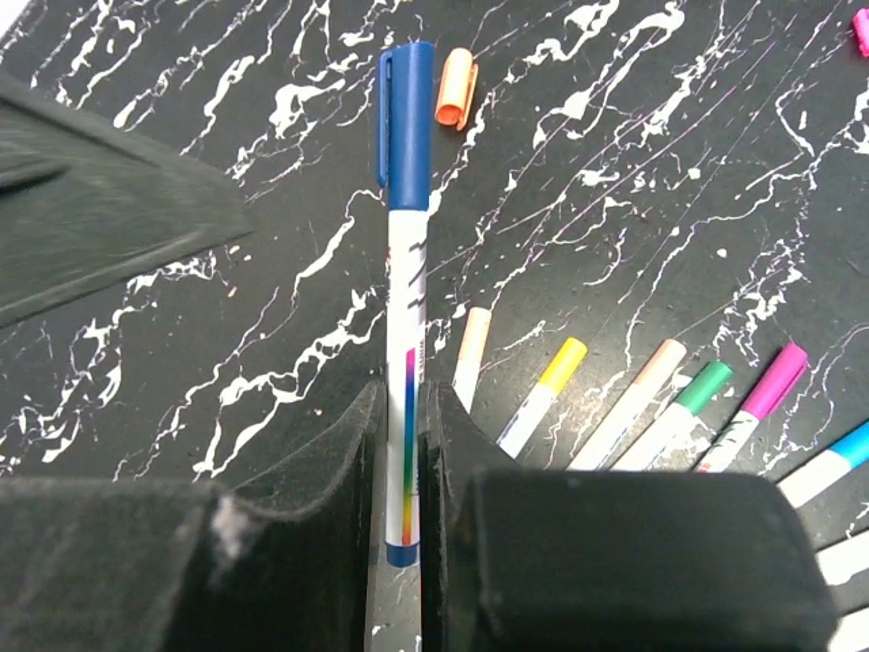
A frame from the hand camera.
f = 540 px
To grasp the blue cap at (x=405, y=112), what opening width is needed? It measures about 0.5 inches.
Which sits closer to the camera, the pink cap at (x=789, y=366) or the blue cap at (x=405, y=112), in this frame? The nearer one is the blue cap.
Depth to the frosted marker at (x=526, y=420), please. Around 11.1 inches.
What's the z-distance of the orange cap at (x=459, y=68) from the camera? Approximately 12.4 inches.
